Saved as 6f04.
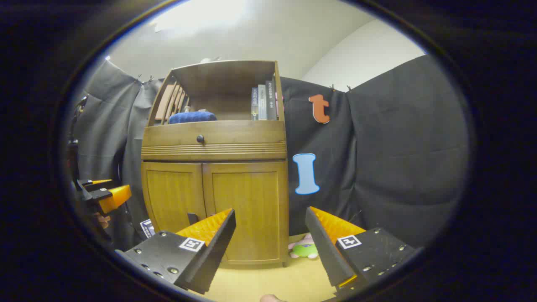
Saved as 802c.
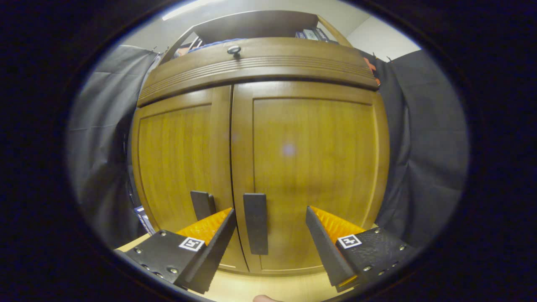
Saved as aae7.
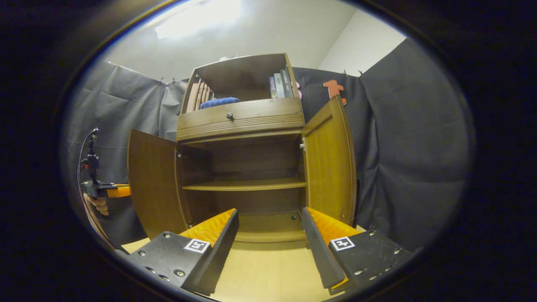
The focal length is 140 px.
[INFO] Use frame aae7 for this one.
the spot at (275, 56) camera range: 61.3 centimetres
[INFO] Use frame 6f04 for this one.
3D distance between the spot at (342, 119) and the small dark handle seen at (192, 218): 119.1 centimetres
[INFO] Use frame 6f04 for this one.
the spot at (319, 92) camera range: 97.6 centimetres
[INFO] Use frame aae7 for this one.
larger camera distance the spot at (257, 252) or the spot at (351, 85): the spot at (351, 85)
